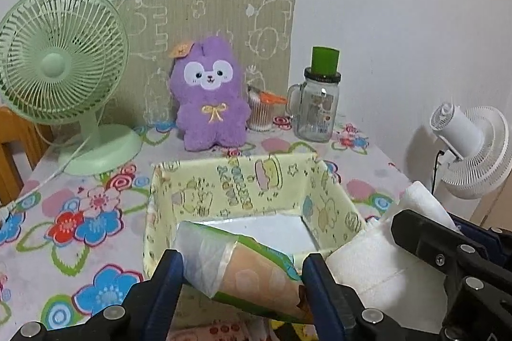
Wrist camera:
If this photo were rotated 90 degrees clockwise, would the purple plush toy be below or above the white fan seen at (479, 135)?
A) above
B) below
A
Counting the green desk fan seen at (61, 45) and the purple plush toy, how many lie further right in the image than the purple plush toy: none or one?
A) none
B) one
A
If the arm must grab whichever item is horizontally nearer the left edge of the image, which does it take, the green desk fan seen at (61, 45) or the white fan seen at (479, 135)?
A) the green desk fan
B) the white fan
A
